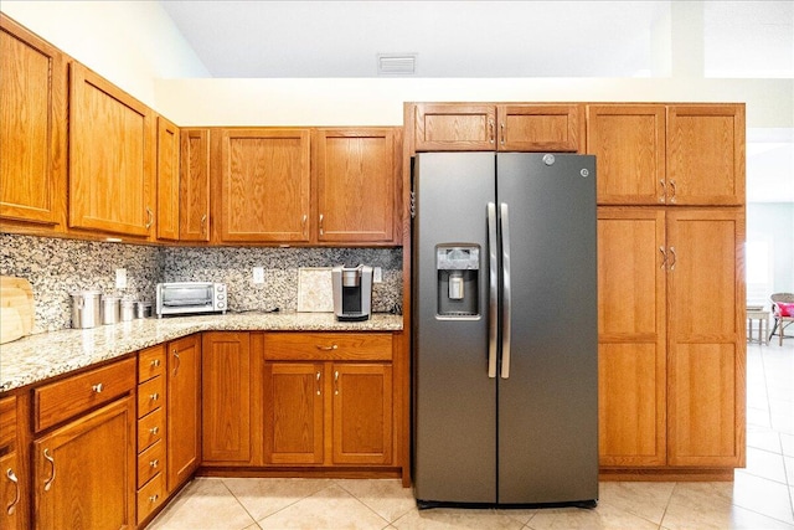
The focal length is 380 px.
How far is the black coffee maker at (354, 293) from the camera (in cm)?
231.8
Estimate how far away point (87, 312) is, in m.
1.97
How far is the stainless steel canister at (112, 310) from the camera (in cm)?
213.3
